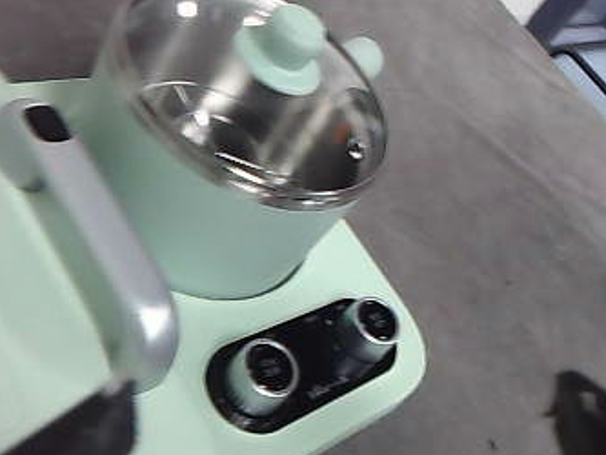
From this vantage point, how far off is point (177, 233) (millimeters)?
about 405 mm
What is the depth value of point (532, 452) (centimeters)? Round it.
about 57 cm
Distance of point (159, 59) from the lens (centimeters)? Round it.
about 44 cm
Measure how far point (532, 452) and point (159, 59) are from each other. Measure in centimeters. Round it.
about 36 cm
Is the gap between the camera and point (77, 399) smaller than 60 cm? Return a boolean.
true
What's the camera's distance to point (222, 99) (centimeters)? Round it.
about 43 cm
